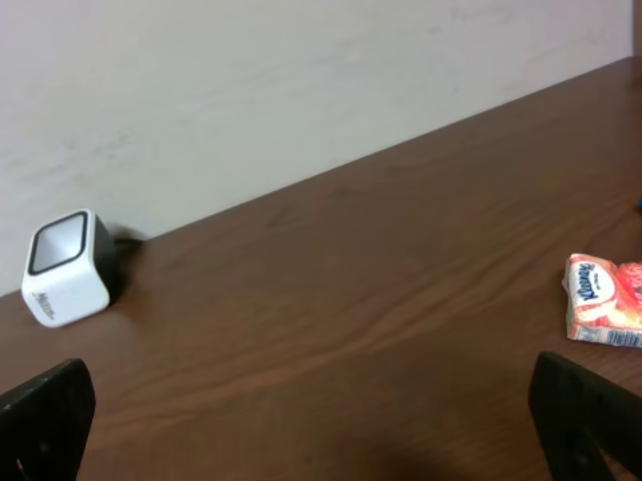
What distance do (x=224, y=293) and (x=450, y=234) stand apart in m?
0.23

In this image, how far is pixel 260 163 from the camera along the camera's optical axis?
23.47 inches

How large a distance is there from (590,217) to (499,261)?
9.0cm

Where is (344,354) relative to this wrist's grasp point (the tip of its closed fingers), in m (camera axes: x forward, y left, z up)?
(0.234, -0.021, -0.052)

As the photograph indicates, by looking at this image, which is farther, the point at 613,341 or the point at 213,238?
the point at 213,238

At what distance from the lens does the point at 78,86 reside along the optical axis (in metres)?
0.51

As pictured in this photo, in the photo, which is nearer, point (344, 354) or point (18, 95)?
point (344, 354)

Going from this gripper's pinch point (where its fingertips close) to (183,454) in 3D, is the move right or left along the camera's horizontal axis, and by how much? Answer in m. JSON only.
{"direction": "left", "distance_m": 0.091}

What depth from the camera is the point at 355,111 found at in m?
0.59

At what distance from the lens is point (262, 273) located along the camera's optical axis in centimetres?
45.4

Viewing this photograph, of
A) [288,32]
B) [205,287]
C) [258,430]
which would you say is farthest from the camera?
[288,32]

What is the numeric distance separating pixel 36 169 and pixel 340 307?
1.455ft

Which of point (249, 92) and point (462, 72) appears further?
point (462, 72)

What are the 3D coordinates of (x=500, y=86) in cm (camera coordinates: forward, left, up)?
(61.2, -25.1, 21.6)

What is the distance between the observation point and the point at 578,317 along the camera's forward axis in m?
0.27

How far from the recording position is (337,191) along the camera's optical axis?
558 mm

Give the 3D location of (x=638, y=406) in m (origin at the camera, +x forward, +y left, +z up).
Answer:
(0.070, -0.050, -0.026)

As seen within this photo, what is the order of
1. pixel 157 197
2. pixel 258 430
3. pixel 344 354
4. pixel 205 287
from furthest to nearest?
1. pixel 157 197
2. pixel 205 287
3. pixel 344 354
4. pixel 258 430

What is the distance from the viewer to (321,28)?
1.742 feet

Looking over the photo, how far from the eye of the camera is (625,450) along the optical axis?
0.07m

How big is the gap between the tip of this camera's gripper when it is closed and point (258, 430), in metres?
0.22

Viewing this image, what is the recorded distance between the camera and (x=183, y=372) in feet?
1.20

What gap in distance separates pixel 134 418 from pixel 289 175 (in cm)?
37.5

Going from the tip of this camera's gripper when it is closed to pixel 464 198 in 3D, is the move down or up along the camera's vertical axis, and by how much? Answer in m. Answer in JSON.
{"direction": "up", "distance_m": 0.078}

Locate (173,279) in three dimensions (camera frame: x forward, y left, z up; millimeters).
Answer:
(500, 173, -46)

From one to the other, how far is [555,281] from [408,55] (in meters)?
0.37

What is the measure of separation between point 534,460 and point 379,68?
1.579 ft
